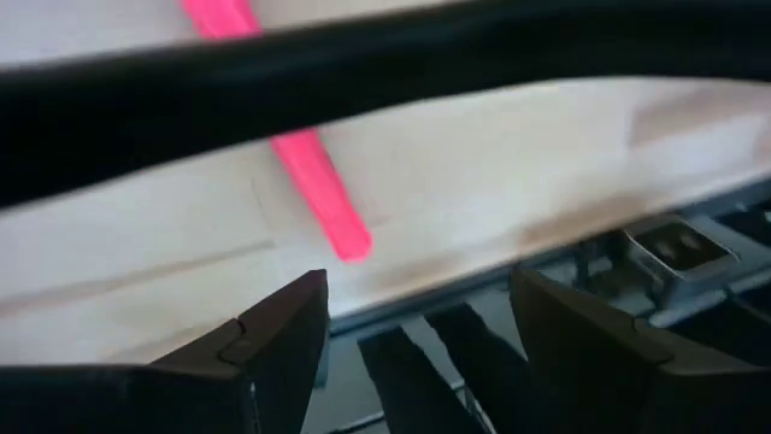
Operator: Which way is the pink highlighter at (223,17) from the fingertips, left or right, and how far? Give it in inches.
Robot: For the pink highlighter at (223,17): 2.6in left.
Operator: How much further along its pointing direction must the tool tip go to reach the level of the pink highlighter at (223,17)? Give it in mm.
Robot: Approximately 48mm.
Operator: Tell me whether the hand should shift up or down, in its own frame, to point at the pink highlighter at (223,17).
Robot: It's up.
